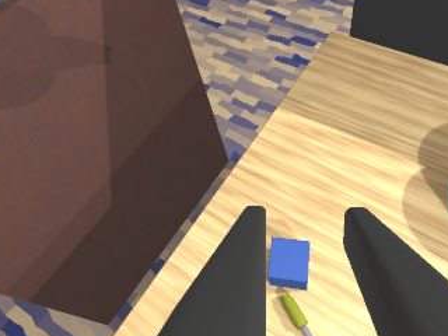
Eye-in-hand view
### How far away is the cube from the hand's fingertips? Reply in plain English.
Estimated at 22.8 cm.

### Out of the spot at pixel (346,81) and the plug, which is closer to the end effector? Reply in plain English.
The plug is nearest.

